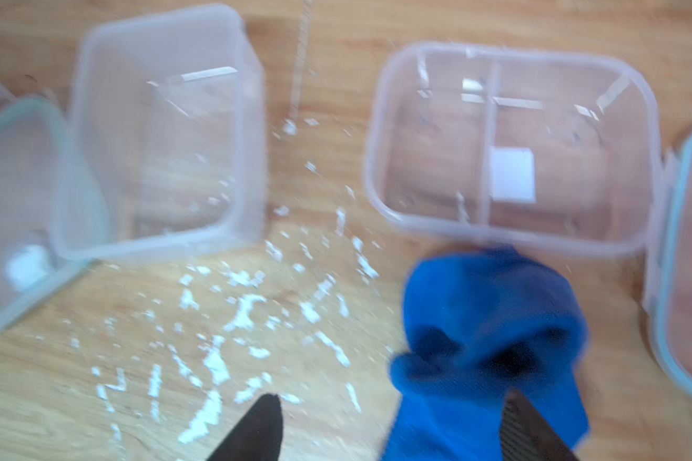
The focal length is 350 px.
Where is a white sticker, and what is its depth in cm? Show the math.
Pixel: (514, 176)
Edges: (512, 147), (512, 202)
Size in the image = 202 − 147 = 55 px
True size ≈ 4.6 cm
Distance from the camera = focal length × true size / size in the image = 350 × 4.6 / 55 = 29.3 cm
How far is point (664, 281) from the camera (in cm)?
26.4
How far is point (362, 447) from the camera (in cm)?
24.8
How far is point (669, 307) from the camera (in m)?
0.261
